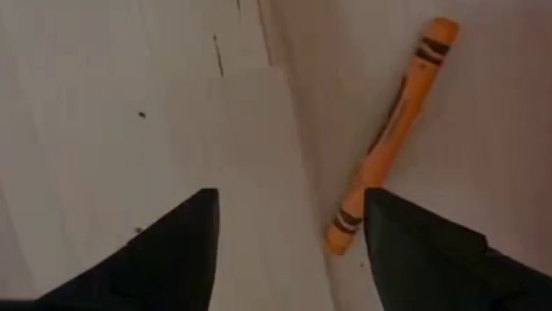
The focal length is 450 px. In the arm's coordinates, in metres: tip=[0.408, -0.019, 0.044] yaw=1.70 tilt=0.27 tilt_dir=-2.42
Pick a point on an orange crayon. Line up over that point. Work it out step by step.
Orange crayon: at (387, 138)
Where the gripper would land: (309, 173)
Offset right in the picture ≈ 0.025 m
Offset up in the picture ≈ 0.013 m
Picture right, in the arm's axes = (cos(yaw), sin(yaw)) = (cos(1.70), sin(1.70)) = (-0.129, 0.992)
Picture up, in the arm's axes = (-sin(yaw), cos(yaw)) = (-0.992, -0.129)
Move = offset right · picture right + offset up · picture up = 0.025 · (-0.129, 0.992) + 0.013 · (-0.992, -0.129) = (-0.016, 0.023) m
New position = tip + move = (0.408, -0.019) + (-0.016, 0.023) = (0.392, 0.004) m
Length of the move = √((-0.016)² + 0.023²) = 0.028 m
Lined up before moving (within 0.02 m)? 0.028 ≥ 0.02, so no
